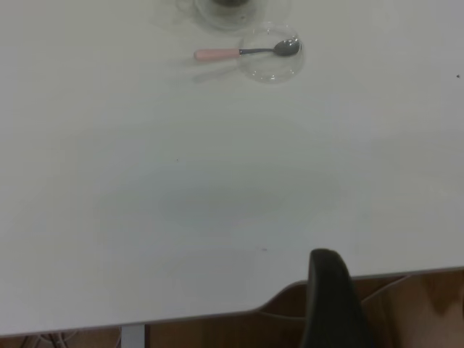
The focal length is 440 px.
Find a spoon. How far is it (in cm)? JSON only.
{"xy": [287, 47], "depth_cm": 58.5}
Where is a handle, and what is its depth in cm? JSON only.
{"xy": [201, 54], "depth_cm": 57.7}
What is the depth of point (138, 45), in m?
0.587
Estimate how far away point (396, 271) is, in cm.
47.0
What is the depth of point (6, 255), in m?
0.473
